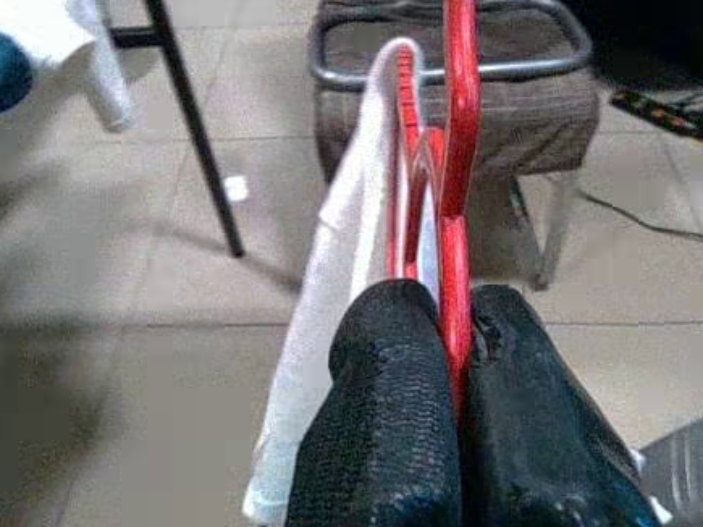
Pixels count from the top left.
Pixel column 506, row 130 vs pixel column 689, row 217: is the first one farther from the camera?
Nope.
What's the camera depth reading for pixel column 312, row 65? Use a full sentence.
The scene depth at pixel column 312, row 65 is 39.0 inches.
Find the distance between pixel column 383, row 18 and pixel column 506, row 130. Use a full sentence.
From pixel column 383, row 18 to pixel column 506, row 130 it is 12.3 inches.
